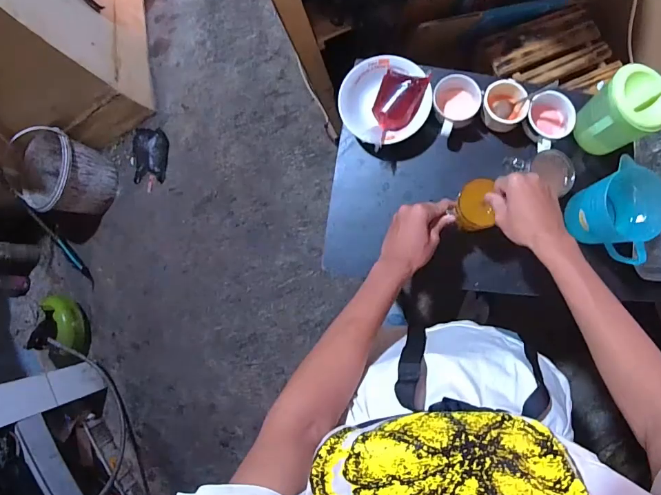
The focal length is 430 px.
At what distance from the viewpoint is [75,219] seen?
167.8 centimetres

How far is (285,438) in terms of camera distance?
36.7cm

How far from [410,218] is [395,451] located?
33.1cm

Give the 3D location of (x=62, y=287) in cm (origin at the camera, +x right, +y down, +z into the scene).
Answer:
(-122.5, 21.1, 162.4)

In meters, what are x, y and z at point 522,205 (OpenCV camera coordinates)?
(0.228, -0.049, 0.468)

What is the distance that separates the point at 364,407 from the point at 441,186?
1.389 feet

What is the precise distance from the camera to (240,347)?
58.82 inches

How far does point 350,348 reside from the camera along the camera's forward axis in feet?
1.488

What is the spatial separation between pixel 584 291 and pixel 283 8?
2.126 feet

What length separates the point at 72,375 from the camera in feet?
4.738

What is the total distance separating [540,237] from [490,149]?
300mm

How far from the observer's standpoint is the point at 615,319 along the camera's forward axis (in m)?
0.370

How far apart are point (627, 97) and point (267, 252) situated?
1.208 metres

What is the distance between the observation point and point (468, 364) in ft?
1.445

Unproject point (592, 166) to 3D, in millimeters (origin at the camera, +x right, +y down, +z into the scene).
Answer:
(478, -145, 662)

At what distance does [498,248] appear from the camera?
0.699 meters

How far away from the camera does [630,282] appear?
0.641m

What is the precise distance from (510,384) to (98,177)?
161.2 centimetres
